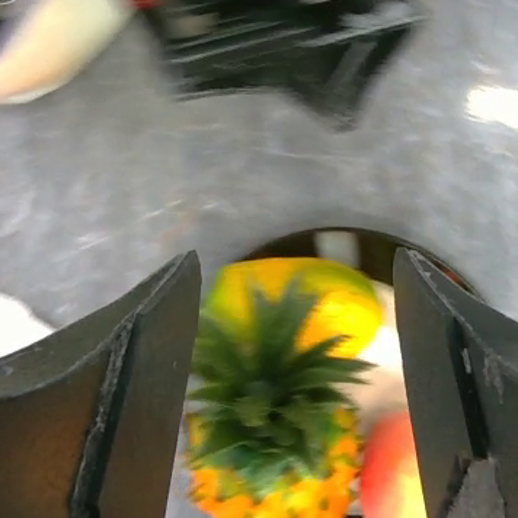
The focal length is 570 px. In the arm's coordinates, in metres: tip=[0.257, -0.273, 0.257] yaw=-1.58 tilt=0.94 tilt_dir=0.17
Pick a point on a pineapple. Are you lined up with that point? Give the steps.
Pineapple: at (275, 444)
Spot straight below the gripper: (383, 235)
Error right in the image: about -0.046 m
Error up in the image: about -0.103 m
Image right, in the arm's axes = (cos(yaw), sin(yaw)) = (cos(-1.58), sin(-1.58)) = (-0.009, -1.000)
Image up, in the arm's axes = (-sin(yaw), cos(yaw)) = (1.000, -0.009)
Move = error right * image right + error up * image up = -0.046 * (-0.009, -1.000) + (-0.103) * (1.000, -0.009) = (-0.103, 0.047) m
Target = tip + move = (0.257, -0.273) + (-0.103, 0.047) = (0.154, -0.226) m
Length of the move = sqrt((-0.103)^2 + 0.047^2) = 0.113 m
Lined up (within 0.02 m)? 0.113 >= 0.02, so no
